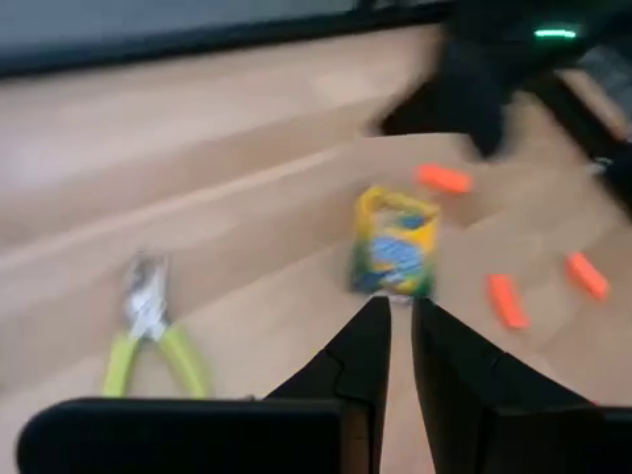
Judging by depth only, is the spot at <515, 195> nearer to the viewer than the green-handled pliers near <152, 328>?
No.
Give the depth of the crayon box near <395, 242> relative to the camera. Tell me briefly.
The estimated depth of the crayon box near <395, 242> from the camera is 33.9 cm.
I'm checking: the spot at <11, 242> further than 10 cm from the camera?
Yes.
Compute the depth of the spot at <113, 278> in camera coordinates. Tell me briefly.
The distance between the lens and the spot at <113, 278> is 32.2 cm.
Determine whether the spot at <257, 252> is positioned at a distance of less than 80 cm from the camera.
Yes.
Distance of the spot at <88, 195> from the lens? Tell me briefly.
The camera is separated from the spot at <88, 195> by 34.7 cm.
